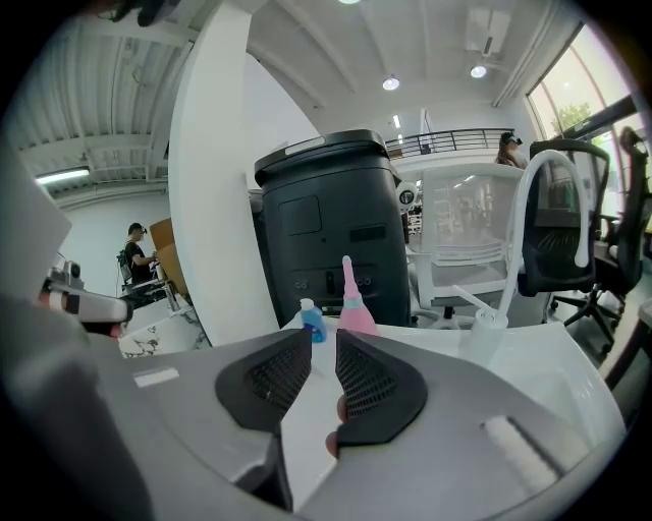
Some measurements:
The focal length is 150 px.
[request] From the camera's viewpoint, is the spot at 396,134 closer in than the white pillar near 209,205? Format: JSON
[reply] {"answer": false}
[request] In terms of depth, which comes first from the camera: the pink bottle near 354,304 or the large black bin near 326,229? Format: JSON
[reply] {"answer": "pink bottle"}
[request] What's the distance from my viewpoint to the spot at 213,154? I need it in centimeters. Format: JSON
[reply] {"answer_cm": 38}
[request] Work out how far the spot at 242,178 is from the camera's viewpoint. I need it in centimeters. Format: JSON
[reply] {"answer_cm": 49}
